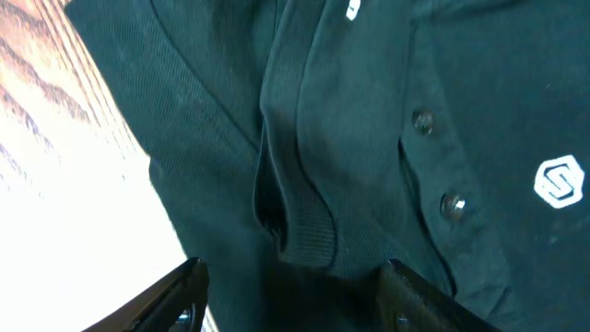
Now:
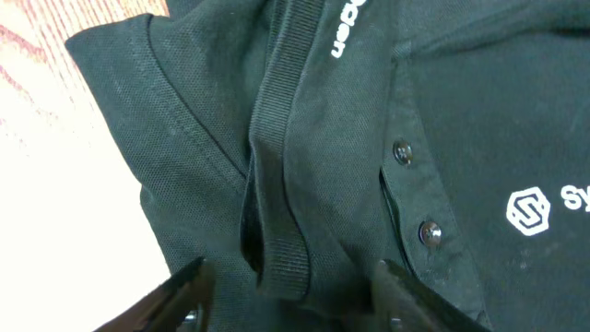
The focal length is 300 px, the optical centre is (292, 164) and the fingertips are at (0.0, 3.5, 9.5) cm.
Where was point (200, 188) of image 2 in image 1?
[210, 160]
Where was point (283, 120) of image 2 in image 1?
[295, 87]
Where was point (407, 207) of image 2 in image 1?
[428, 178]
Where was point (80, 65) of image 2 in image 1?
[81, 33]
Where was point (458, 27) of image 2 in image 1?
out of view
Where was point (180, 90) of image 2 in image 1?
[186, 55]
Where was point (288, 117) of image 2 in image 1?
[300, 84]
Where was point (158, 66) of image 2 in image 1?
[161, 29]
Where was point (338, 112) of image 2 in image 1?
[354, 78]
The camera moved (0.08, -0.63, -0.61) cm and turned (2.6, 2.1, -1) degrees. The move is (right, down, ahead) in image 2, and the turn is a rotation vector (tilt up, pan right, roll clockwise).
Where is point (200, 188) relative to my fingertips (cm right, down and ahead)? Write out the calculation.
Match in image 1: (210, 160)
Lens distortion: small
With the camera's turn undone = (210, 160) rotated by (-2.6, -2.1, 1) degrees = (198, 172)
Disparity in y = 172 - 188 = -16 px
Pixels from centre = 172 - 164 = 8 px
Depth = (focal length · move down - pixels from centre · move ahead) / disparity = (300 · (-0.63) - 8 · (-0.61)) / (-16) = (-189 - (-4.88)) / (-16) = -184.12 / (-16) = 11.5 cm
Right of the camera = (x - centre x) · depth / focal length = (200 - 292) · 11.5 / 300 = -3.5 cm
Down from the camera = (y - centre y) · depth / focal length = (188 - 164) · 11.5 / 300 = 0.9 cm
Offset = (right, down, depth) - fingertips = (-3.5, 0.9, 11.5) - (0.0, 3.5, 9.5) = (-3.5, -2.6, 2.0) cm
Is that point where the fingertips would close? no
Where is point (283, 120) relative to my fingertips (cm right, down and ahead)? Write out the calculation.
Match in image 1: (295, 87)
Lens distortion: small
With the camera's turn undone = (295, 87) rotated by (-2.6, -2.1, 1) degrees = (285, 101)
Disparity in y = 101 - 120 = -19 px
Pixels from centre = 101 - 164 = -63 px
Depth = (focal length · move down - pixels from centre · move ahead) / disparity = (300 · (-0.63) - (-63) · (-0.61)) / (-19) = (-189 - 38.43) / (-19) = -227.43 / (-19) = 12.0 cm
Right of the camera = (x - centre x) · depth / focal length = (283 - 292) · 12.0 / 300 = -0.4 cm
Down from the camera = (y - centre y) · depth / focal length = (120 - 164) · 12.0 / 300 = -1.8 cm
Offset = (right, down, depth) - fingertips = (-0.4, -1.8, 12.0) - (0.0, 3.5, 9.5) = (-0.4, -5.3, 2.5) cm
Is that point where the fingertips would close? no
